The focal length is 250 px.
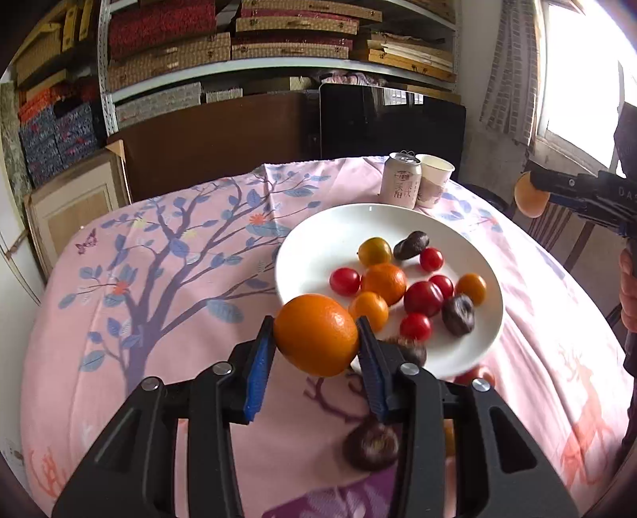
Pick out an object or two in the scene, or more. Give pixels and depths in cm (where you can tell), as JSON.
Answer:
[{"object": "chair", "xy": [557, 227]}, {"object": "white plate", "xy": [319, 235], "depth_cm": 30.0}]

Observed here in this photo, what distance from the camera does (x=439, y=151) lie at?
3.910ft

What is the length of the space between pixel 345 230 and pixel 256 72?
1084mm

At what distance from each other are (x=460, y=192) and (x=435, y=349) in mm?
396

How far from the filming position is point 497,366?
186 millimetres

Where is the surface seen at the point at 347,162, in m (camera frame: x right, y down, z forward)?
(0.076, -0.233, 0.538)

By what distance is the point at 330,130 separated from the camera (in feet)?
3.13

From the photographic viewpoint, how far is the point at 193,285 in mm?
259

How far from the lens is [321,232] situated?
305 millimetres

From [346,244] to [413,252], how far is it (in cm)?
8.5

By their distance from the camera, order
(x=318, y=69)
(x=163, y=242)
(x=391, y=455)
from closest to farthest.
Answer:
(x=391, y=455), (x=163, y=242), (x=318, y=69)

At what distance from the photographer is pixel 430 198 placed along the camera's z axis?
393 millimetres

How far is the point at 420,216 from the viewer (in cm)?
32.9

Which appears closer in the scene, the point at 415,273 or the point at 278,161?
the point at 415,273

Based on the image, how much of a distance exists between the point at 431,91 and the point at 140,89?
1.45m

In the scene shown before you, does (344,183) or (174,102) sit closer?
(344,183)

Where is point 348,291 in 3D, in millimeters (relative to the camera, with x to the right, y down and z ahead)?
(33, 28, 235)

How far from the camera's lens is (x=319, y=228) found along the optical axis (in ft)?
1.00
